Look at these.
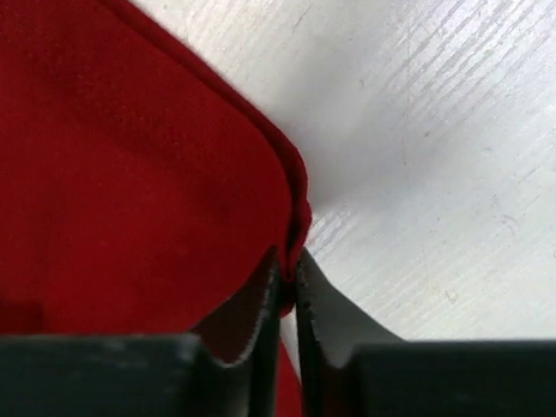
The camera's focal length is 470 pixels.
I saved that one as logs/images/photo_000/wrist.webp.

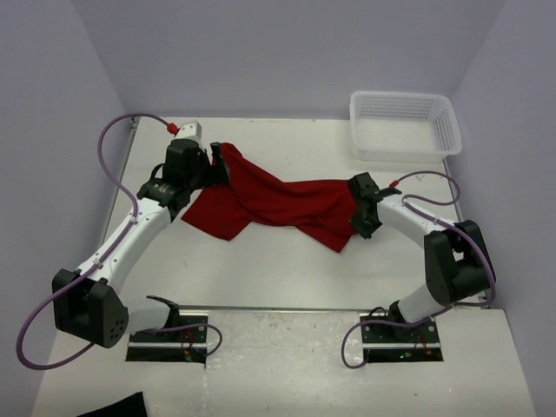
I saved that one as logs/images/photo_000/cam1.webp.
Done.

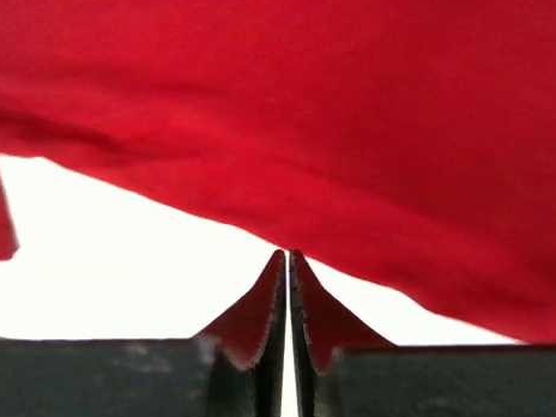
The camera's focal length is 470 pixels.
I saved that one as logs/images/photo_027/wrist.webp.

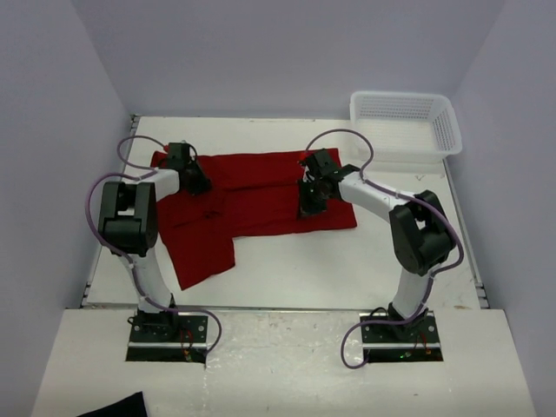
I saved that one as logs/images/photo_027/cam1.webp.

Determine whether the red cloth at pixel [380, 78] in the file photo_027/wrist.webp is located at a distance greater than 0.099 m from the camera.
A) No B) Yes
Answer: B
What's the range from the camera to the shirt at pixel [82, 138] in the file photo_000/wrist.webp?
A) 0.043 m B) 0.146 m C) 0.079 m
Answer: B
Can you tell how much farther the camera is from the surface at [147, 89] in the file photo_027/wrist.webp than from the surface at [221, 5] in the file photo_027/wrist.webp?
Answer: 0.029 m
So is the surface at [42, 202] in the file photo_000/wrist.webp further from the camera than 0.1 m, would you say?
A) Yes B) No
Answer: A
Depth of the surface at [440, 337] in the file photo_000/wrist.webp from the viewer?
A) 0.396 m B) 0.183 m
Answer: B
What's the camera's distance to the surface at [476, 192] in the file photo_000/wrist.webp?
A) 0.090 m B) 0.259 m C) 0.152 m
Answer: C
